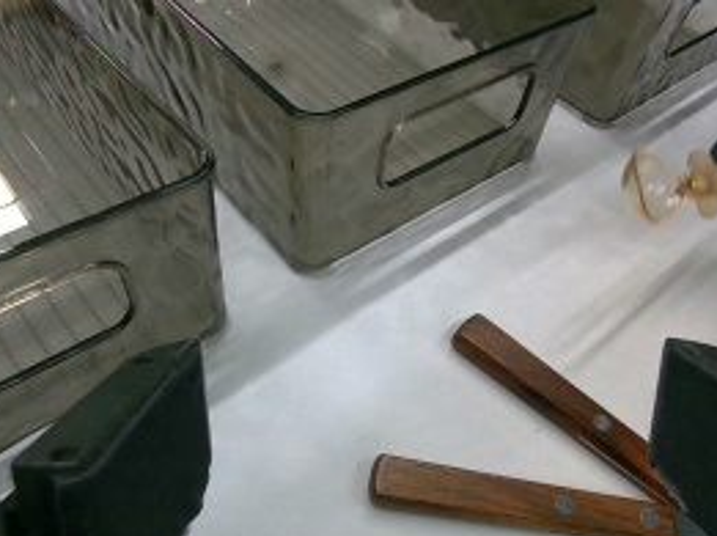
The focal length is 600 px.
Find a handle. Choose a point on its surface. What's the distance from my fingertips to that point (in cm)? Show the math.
Where the fingertips would meet: at (438, 364), depth ≈ 11.2 cm
Handle: at (418, 487), depth ≈ 18.5 cm
Ahead = object depth - fingertip depth = 18.5 - 11.2 = 7.3 cm
Right of the fingertips ≈ 0.1 cm
Down from the fingertips ≈ 4.3 cm
Distance = √(ahead² + right² + down²) = √(7.3² + 0.1² + 4.3²) = 8.5 cm
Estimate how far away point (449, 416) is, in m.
0.212
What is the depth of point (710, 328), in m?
0.251
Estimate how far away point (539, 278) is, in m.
0.255
